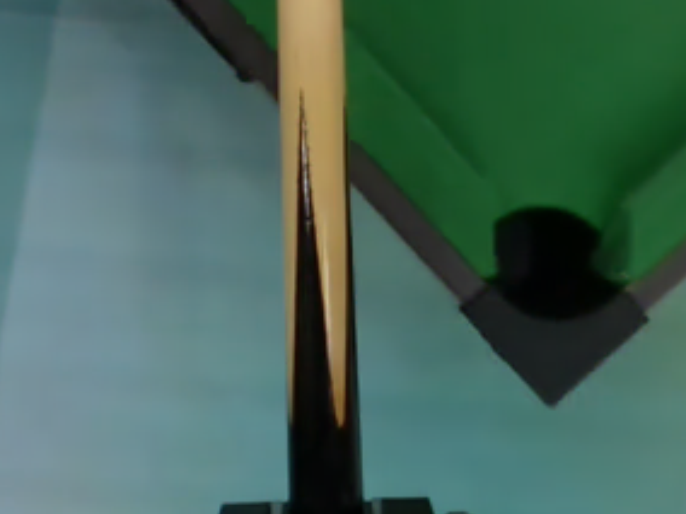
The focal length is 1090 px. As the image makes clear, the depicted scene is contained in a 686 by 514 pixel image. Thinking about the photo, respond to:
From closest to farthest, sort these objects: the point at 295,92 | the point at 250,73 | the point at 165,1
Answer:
the point at 295,92 → the point at 250,73 → the point at 165,1

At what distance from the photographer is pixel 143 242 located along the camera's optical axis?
0.375 metres

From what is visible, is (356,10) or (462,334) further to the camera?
(462,334)

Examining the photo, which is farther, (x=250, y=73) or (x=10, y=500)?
(x=10, y=500)

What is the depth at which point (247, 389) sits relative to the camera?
0.382m

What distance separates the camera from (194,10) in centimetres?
29.9

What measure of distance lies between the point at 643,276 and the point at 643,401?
0.308ft

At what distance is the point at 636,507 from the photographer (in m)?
0.394

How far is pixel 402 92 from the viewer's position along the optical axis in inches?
11.91

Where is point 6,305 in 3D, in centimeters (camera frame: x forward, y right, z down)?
(37.5, -11.6, 1.7)

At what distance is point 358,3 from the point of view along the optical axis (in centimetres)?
31.7

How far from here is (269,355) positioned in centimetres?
38.2

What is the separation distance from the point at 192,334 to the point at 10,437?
0.238ft

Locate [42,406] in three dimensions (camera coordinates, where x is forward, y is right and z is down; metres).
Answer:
(0.380, -0.105, 0.052)

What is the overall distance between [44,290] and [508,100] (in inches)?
6.74

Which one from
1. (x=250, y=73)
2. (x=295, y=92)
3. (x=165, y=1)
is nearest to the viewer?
(x=295, y=92)

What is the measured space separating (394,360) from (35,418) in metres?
0.127

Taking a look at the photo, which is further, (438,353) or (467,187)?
(438,353)

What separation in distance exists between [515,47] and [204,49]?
11.0 cm

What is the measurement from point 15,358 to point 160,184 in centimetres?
7.9

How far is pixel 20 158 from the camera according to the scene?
0.370 m

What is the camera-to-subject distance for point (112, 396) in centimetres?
38.0

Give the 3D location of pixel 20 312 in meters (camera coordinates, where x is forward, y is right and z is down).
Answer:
(0.376, -0.111, 0.019)
